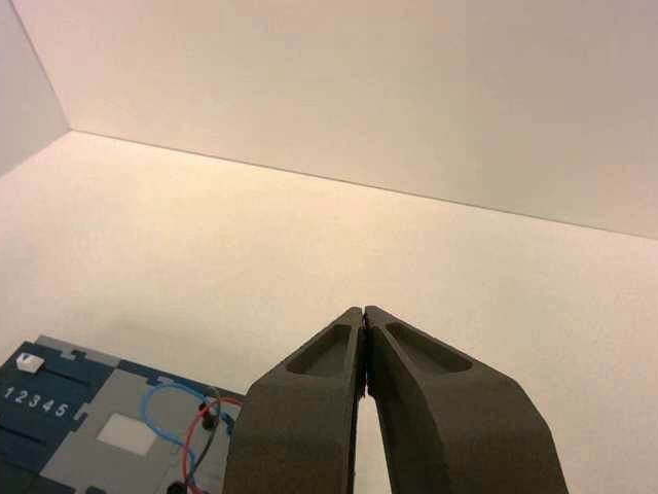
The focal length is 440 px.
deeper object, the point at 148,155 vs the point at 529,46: The point at 148,155.
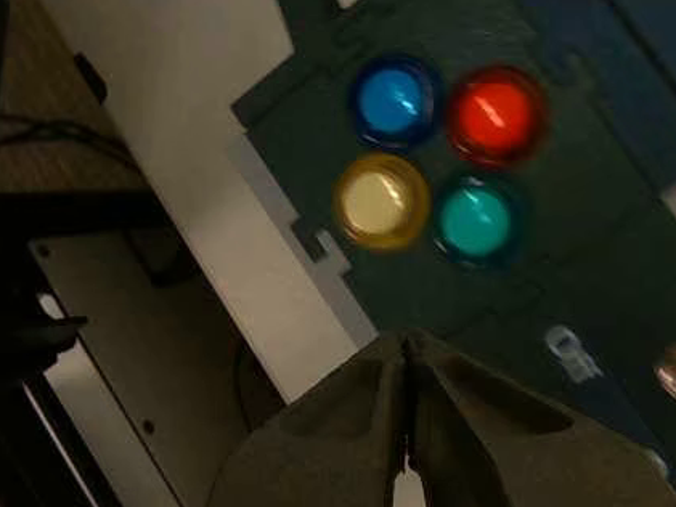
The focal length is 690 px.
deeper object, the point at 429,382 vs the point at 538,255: The point at 538,255.
